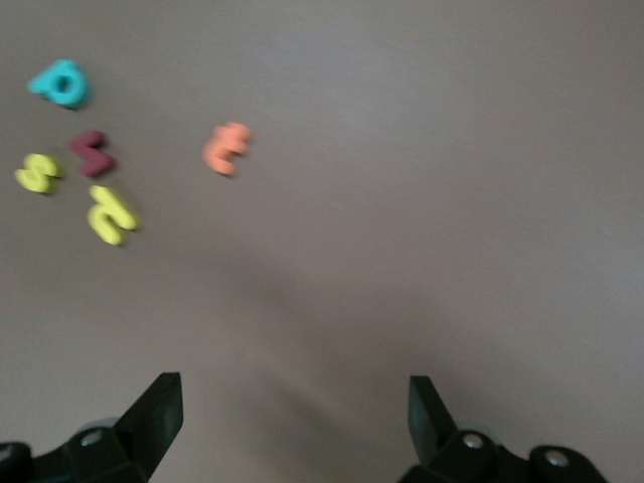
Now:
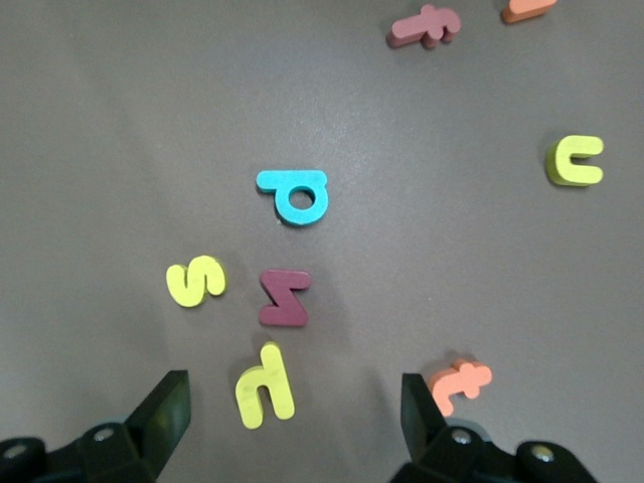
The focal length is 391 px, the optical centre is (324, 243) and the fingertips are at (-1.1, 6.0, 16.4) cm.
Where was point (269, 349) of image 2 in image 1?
[96, 190]
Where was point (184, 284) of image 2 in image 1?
[33, 178]
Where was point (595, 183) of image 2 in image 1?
out of view
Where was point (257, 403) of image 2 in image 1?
[108, 226]
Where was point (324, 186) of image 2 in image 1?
[69, 68]
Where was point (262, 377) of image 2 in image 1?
[103, 210]
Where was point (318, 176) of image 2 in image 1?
[63, 63]
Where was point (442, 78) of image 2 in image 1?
out of view
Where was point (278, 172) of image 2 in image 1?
[38, 76]
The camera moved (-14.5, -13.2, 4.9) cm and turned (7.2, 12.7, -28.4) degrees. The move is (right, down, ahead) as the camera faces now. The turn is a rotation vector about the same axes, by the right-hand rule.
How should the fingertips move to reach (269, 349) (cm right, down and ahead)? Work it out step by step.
Match in image 1: (96, 190)
Lens distortion: small
Corrected for the turn = (96, 190) rotated by (-7.2, -12.7, 28.4) degrees = (25, 95)
Disparity in y = 95 − 349 = -254 px
Pixels from centre = 95 − 243 = -148 px
Depth = (focal length × move down − pixels from centre × move ahead) ÷ disparity = (391 × (-13.2) − (-148) × 4.9) ÷ (-254) = (-5161.2 − (-725.2)) ÷ (-254) = -4436 ÷ (-254) = 17.5 cm
Right of the camera = (x − centre x) × depth ÷ focal length = (269 − 324) × 17.5 ÷ 391 = -2.5 cm
Down from the camera = (y − centre y) × depth ÷ focal length = (349 − 243) × 17.5 ÷ 391 = 4.7 cm
Offset = (right, down, depth) − fingertips = (-2.5, 4.7, 17.5) − (-1.1, 6.0, 16.4) = (-1.4, -1.3, 1.1) cm
Would the fingertips close on that exact spot? maybe
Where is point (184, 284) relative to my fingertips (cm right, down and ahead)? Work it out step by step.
Match in image 1: (33, 178)
Lens distortion: small
Corrected for the turn = (33, 178) rotated by (-7.2, -12.7, 28.4) degrees = (-39, 44)
Disparity in y = 44 − 284 = -240 px
Pixels from centre = 44 − 243 = -199 px
Depth = (focal length × move down − pixels from centre × move ahead) ÷ disparity = (391 × (-13.2) − (-199) × 4.9) ÷ (-240) = (-5161.2 − (-975.1)) ÷ (-240) = -4186.1 ÷ (-240) = 17.4 cm
Right of the camera = (x − centre x) × depth ÷ focal length = (184 − 324) × 17.4 ÷ 391 = -6.2 cm
Down from the camera = (y − centre y) × depth ÷ focal length = (284 − 243) × 17.4 ÷ 391 = 1.8 cm
Offset = (right, down, depth) − fingertips = (-6.2, 1.8, 17.4) − (-1.1, 6.0, 16.4) = (-5.1, -4.2, 1.0) cm
Would the fingertips close on that exact spot? no
